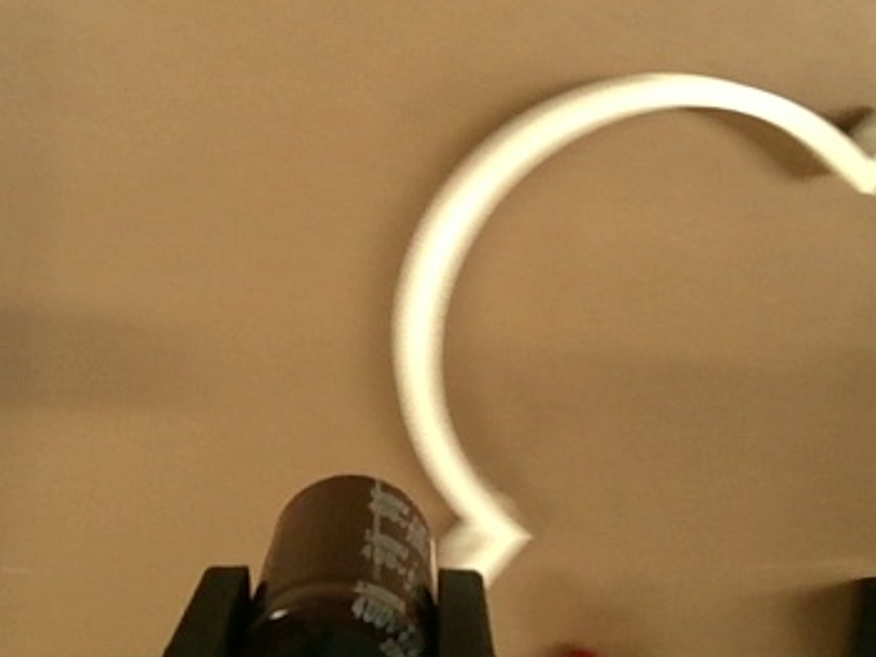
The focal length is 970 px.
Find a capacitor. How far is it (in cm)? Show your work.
Location: (344, 576)
Edges: (247, 628), (436, 628)
Apparent size = 436 − 247 = 189 px
Real size ≈ 2.7 cm
Depth = focal length × real size / apparent size = 970 × 2.7 / 189 = 13.9 cm
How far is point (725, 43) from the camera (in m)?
0.29
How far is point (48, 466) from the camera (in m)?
0.31
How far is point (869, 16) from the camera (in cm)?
28.9
